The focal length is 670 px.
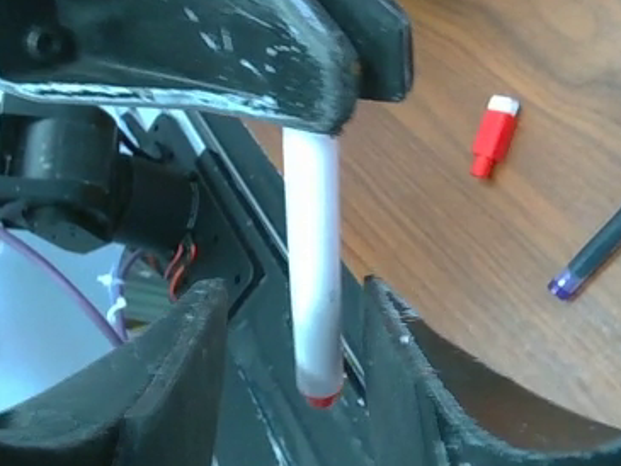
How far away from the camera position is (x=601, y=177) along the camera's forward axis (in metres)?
0.29

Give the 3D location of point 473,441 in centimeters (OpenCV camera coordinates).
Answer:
(1.6, 2.0, 6.6)

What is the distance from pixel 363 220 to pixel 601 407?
16.1cm

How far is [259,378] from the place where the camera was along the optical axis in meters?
0.41

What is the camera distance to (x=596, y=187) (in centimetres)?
29.6

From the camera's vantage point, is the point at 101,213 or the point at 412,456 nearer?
the point at 412,456

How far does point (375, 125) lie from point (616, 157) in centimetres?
14.3

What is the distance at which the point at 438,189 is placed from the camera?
0.35 meters

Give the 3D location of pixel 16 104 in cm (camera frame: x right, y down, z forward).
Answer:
(-17.4, -7.6, 38.8)

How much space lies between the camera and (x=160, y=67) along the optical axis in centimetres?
11.8

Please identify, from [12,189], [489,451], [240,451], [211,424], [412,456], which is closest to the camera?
[489,451]

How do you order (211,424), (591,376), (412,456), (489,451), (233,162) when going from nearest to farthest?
(489,451)
(412,456)
(211,424)
(591,376)
(233,162)

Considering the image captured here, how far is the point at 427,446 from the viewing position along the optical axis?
2.85 inches

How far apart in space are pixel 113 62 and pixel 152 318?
1.299ft

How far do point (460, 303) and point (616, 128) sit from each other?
108 mm

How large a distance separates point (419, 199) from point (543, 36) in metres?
0.10

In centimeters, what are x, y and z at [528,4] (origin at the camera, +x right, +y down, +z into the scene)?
(11.1, -11.7, 34.0)

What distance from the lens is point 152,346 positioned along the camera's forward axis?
0.338 feet

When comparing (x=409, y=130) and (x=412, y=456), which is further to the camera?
(x=409, y=130)

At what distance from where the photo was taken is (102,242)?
0.43 metres

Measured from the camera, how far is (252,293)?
43.2cm

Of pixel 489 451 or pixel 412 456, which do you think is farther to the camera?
pixel 412 456

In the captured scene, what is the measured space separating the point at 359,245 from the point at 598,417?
0.15 m
